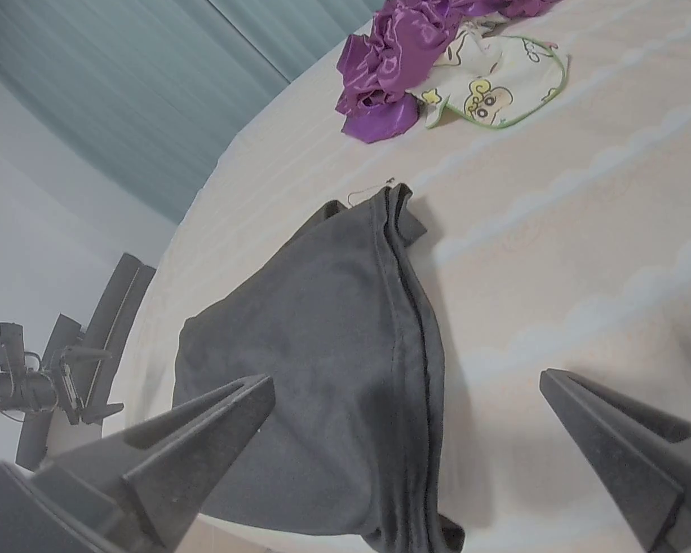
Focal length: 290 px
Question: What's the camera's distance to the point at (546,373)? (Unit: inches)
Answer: 3 inches.

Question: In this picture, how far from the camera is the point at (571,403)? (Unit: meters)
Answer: 0.07 meters.

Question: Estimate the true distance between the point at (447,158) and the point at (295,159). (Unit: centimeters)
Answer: 32 centimeters.

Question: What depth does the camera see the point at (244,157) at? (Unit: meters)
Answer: 0.83 meters.

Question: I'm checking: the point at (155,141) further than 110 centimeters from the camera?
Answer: Yes.

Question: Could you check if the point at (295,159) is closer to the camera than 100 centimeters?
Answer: Yes.

